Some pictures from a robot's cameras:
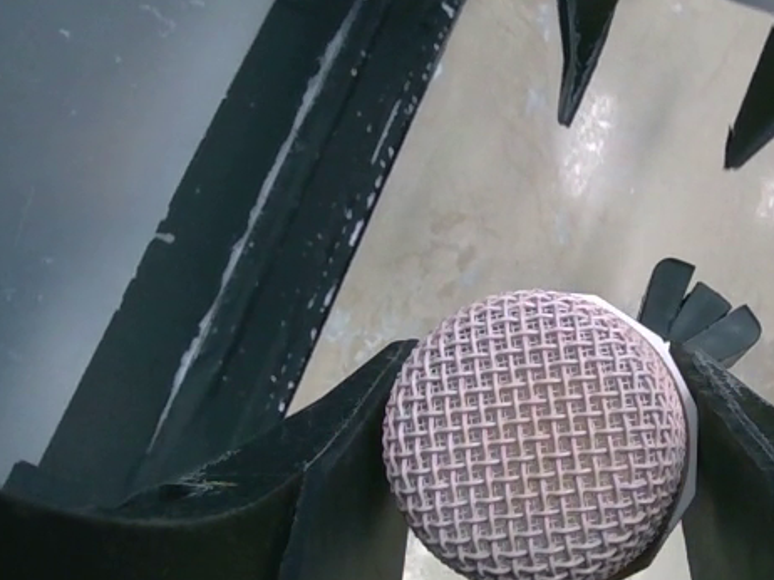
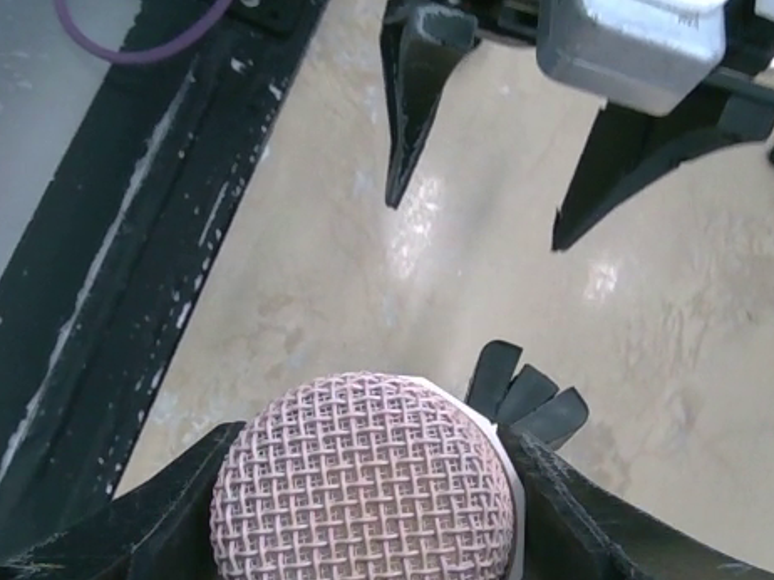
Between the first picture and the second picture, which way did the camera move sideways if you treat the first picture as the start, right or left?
right
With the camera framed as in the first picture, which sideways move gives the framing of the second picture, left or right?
right
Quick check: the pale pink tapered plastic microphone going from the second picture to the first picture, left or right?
right
